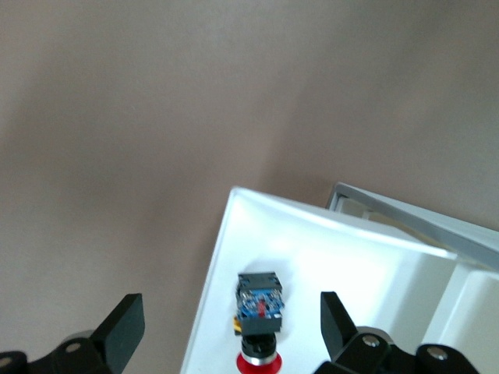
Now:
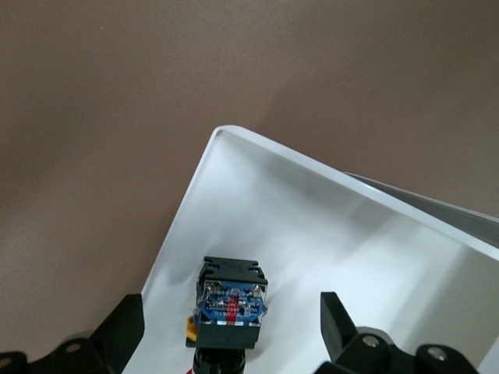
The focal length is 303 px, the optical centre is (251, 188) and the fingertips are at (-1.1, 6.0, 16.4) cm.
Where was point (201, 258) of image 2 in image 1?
[236, 275]
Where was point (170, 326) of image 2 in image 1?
[222, 324]
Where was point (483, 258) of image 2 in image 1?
[439, 258]
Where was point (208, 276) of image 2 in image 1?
[242, 287]
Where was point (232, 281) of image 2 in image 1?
[258, 289]
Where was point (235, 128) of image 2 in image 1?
[245, 192]
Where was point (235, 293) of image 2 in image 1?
[261, 296]
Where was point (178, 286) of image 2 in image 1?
[223, 296]
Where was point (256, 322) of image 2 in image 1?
[279, 313]
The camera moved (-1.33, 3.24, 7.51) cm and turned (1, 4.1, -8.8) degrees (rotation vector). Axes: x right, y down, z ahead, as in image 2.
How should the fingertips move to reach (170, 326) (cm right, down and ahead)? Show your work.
In image 1: (222, 324)
Lens distortion: small
Without the rotation = (222, 324) rotated by (-1, -4.1, 8.8) degrees = (178, 324)
Parallax in x = 178 − 170 = 8 px, too small to triangulate
Depth by eye ≈ 17.3 cm
Right of the camera = (x − centre x) × depth ÷ focal length = (170 − 251) × 17.3 ÷ 303 = -4.6 cm
Down from the camera = (y − centre y) × depth ÷ focal length = (326 − 188) × 17.3 ÷ 303 = 7.9 cm
From the fingertips = (right, down, depth) − fingertips = (-4.6, 7.9, 17.3) − (-1.1, 6.0, 16.4) = (-3.5, 1.9, 0.9) cm
Between the fingers? no
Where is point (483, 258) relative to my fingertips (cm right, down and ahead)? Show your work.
In image 1: (439, 258)
Lens distortion: small
Without the rotation = (439, 258) rotated by (-1, -4.1, 8.8) degrees = (398, 286)
Parallax in x = 398 − 483 = -85 px
Pixels from centre = 398 − 251 = 147 px
Depth = (focal length × move right − pixels from centre × move ahead) ÷ parallax = (303 × (-1.33) − 147 × 7.51) ÷ (-85) = (-402.99 − 1103.97) ÷ (-85) = -1506.96 ÷ (-85) = 17.7 cm
Right of the camera = (x − centre x) × depth ÷ focal length = (483 − 251) × 17.7 ÷ 303 = 13.6 cm
Down from the camera = (y − centre y) × depth ÷ focal length = (258 − 188) × 17.7 ÷ 303 = 4.1 cm
From the fingertips = (right, down, depth) − fingertips = (13.6, 4.1, 17.7) − (-1.1, 6.0, 16.4) = (14.7, -1.9, 1.3) cm
Between the fingers? no
